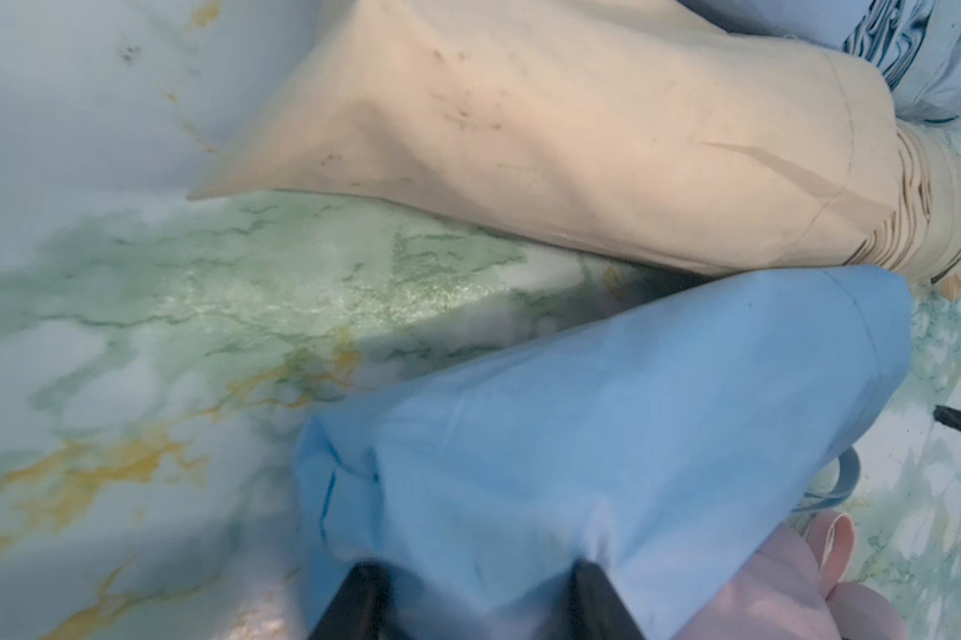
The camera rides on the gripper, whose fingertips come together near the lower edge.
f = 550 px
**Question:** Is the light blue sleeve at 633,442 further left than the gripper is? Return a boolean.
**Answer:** false

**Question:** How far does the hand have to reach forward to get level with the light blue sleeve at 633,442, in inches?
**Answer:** 0.6

